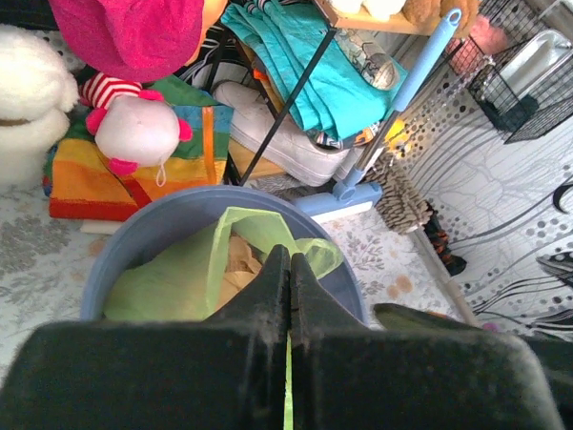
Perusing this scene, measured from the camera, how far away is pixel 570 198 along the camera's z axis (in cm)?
67.4

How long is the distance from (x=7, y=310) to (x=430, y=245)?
772mm

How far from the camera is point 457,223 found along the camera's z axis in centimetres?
88.4

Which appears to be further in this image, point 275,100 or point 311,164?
point 311,164

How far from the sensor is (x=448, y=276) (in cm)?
80.5

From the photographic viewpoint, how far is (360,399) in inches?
1.21

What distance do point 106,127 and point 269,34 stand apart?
0.920ft

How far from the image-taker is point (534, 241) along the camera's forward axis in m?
0.740

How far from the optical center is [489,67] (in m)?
0.578

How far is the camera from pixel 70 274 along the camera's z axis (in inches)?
20.60

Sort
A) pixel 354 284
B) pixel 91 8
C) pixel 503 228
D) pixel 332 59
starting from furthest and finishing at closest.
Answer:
1. pixel 503 228
2. pixel 332 59
3. pixel 91 8
4. pixel 354 284

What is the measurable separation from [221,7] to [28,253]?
0.434 metres

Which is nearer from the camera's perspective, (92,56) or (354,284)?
(354,284)

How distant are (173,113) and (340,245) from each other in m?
0.400

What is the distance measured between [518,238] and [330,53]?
1.810 ft

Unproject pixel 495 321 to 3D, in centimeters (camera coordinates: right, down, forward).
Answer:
(48.2, 24.7, 83.7)

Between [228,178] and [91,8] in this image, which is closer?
[91,8]

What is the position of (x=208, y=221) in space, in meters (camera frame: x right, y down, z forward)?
(-0.081, 0.007, 0.386)

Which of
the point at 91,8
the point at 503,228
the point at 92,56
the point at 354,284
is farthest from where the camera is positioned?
the point at 503,228

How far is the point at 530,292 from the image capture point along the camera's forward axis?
30.03 inches

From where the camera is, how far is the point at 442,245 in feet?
2.871

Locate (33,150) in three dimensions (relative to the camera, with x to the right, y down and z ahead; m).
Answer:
(-0.351, -0.090, 0.517)

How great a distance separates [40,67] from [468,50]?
62.2 centimetres
